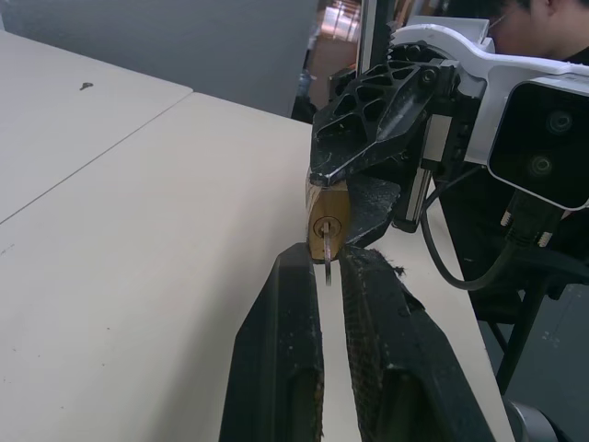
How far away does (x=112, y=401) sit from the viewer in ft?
0.616

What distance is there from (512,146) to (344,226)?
83mm

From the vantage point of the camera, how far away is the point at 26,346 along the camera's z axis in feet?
0.649

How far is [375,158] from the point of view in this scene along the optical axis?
0.339 ft

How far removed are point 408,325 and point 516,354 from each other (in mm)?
948

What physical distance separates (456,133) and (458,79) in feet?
0.068

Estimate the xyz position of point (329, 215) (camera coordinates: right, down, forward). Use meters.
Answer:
(0.009, -0.002, 0.100)

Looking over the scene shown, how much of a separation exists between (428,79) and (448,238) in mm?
316

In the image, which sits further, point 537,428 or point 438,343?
point 537,428

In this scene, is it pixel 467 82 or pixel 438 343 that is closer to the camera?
pixel 438 343

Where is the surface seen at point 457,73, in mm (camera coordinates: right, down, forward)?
(65, -60, 142)

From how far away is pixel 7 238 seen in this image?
0.819ft

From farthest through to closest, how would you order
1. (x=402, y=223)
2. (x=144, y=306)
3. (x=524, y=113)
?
(x=144, y=306)
(x=402, y=223)
(x=524, y=113)

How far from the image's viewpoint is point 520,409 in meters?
0.354

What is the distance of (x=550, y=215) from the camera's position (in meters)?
0.152

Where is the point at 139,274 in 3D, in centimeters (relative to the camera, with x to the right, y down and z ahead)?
(-10.9, 3.6, 25.4)

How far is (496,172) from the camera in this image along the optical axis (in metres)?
0.144

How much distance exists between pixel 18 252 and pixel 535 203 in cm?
30.5

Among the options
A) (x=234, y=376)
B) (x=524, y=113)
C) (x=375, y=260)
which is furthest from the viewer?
(x=524, y=113)

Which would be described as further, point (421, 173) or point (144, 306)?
point (144, 306)

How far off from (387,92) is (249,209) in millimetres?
245

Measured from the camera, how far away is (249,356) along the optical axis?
0.063 m

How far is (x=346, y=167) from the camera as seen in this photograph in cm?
9.6
